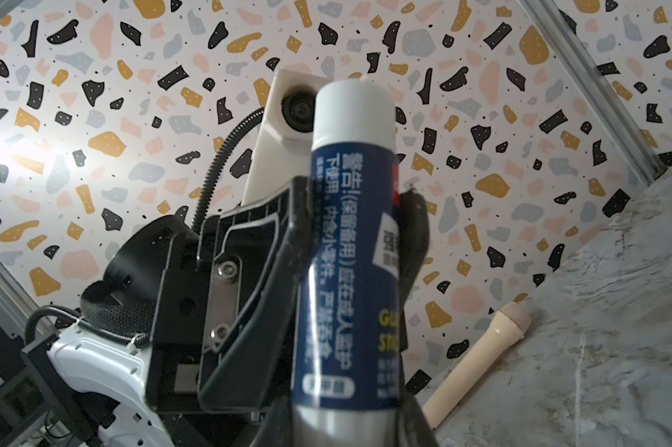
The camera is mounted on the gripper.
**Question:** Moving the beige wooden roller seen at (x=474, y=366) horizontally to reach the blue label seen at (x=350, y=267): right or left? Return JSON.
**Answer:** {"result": "left"}

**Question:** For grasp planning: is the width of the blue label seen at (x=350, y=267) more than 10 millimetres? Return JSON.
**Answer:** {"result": true}

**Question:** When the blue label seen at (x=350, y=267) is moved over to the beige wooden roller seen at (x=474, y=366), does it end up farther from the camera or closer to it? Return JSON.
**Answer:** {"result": "farther"}

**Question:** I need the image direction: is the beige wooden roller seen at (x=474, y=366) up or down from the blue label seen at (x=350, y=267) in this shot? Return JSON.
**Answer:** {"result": "down"}

